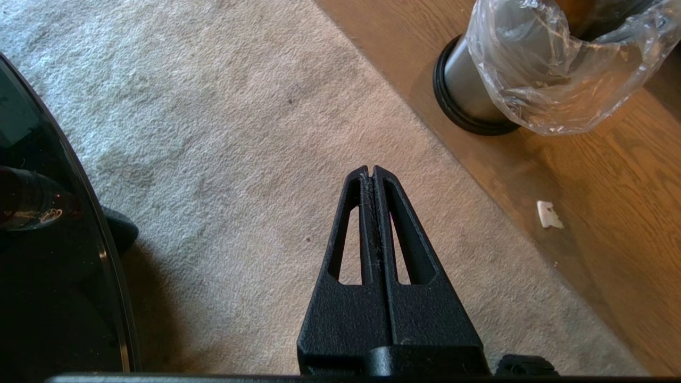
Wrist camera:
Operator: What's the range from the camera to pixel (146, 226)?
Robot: 67.3 cm
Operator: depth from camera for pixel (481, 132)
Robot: 71.5 cm
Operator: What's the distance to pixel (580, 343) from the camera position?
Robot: 66.8 cm
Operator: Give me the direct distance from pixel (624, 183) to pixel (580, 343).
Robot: 34.0 cm
